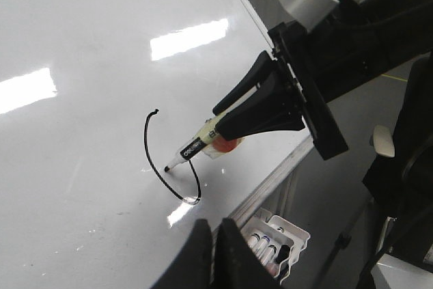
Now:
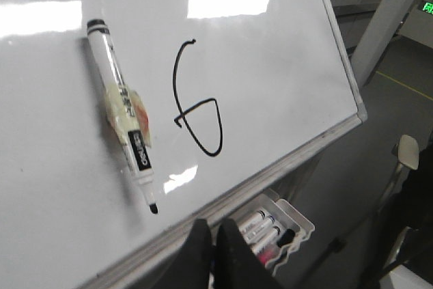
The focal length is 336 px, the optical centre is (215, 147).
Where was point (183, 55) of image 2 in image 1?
[150, 125]
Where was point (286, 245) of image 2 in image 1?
[284, 261]
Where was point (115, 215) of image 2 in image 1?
[119, 282]
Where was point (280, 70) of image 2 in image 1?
hidden
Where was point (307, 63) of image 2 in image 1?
hidden
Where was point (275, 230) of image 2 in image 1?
[271, 249]
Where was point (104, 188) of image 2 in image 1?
[105, 261]
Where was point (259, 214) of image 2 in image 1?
[254, 238]
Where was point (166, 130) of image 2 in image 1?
[148, 193]
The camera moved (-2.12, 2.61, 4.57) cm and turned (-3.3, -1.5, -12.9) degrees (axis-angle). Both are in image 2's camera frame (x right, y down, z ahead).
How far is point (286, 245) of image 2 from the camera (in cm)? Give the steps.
Match in image 1: (284, 261)
Lens distortion: small
Without the rotation = (284, 261) rotated by (3.3, 1.5, 12.9) degrees = (267, 254)
Disparity in x = 267 - 286 = -19 px
Pixels from centre = 267 - 215 = 52 px
Depth = (focal length × move right - pixels from centre × move ahead) / disparity = (336 × (-2.12) - 52 × 4.57) / (-19) = (-712.32 - 237.64) / (-19) = -949.96 / (-19) = 50.0 cm
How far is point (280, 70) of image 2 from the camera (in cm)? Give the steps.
Match in image 1: hidden, so can't triangulate
Estimated depth ≈ 41.7 cm
